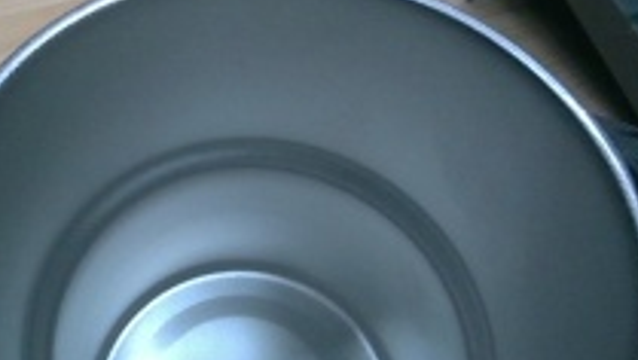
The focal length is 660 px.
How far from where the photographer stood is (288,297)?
0.119m

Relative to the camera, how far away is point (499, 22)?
22.2cm

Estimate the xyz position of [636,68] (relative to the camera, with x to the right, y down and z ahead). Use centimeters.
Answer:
(8.1, -3.0, 18.6)

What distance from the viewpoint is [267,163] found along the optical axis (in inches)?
4.00

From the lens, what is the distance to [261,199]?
10.7 cm

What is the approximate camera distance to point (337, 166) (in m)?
0.101

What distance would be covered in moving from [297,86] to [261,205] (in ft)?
0.076

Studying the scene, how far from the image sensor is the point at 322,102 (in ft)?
0.312

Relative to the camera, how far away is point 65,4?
20.2 cm

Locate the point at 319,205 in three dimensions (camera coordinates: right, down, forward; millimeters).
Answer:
(0, 4, 106)

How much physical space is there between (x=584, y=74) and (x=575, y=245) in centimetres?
14.4

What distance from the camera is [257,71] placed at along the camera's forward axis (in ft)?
0.300

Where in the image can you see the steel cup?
[291, 248]
